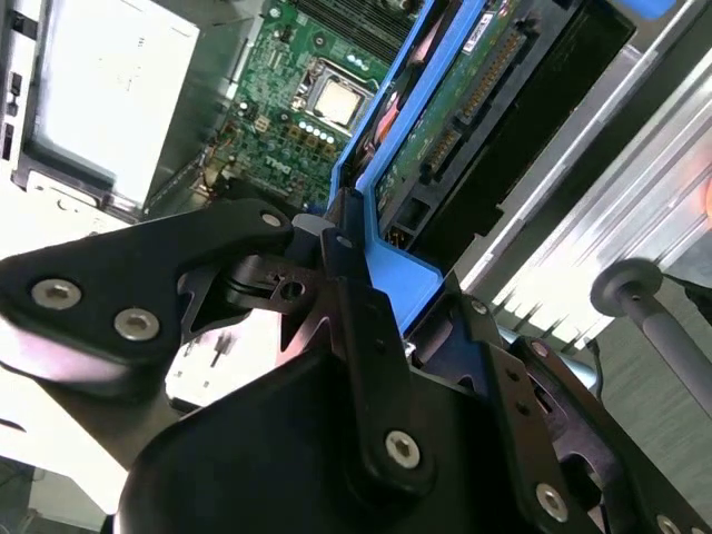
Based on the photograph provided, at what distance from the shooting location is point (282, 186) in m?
0.45

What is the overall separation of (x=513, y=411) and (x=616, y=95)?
0.25 m

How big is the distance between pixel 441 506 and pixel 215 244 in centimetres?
6.5

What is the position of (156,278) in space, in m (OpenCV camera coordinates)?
(-0.035, 0.003, 0.077)

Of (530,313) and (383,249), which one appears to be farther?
(530,313)

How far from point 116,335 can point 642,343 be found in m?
2.00

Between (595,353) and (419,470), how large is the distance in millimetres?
578

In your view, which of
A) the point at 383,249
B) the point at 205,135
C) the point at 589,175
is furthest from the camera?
the point at 205,135

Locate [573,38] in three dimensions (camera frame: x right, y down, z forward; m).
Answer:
(0.055, -0.057, 0.110)

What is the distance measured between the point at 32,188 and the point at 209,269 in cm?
27.6

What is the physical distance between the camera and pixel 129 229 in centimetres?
8.5

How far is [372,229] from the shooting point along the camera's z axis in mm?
137

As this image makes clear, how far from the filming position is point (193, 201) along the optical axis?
1.321ft

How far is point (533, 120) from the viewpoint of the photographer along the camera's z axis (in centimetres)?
12.0

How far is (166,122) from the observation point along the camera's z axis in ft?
0.92

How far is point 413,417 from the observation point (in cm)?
7.2

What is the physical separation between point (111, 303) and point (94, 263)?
1.0 centimetres

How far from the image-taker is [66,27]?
25.3 cm

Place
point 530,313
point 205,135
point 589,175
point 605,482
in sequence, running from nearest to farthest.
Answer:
point 605,482 < point 589,175 < point 205,135 < point 530,313

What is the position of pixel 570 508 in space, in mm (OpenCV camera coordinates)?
(34, 39, 70)

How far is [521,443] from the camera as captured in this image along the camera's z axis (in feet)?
0.26

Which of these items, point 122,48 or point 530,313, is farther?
point 530,313

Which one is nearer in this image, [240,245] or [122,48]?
[240,245]
